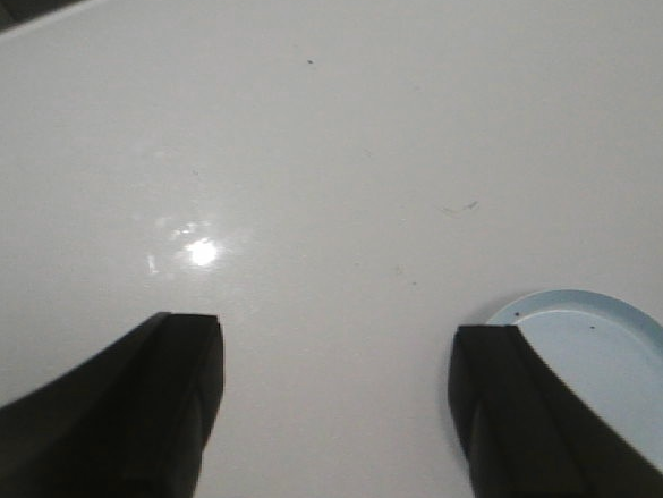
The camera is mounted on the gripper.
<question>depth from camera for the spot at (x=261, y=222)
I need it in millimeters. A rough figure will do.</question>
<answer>494</answer>
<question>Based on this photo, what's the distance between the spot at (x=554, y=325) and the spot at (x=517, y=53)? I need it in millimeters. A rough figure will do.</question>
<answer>271</answer>
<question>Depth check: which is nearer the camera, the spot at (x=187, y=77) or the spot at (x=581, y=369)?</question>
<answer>spot at (x=581, y=369)</answer>
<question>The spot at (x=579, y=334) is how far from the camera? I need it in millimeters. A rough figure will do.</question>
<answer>446</answer>
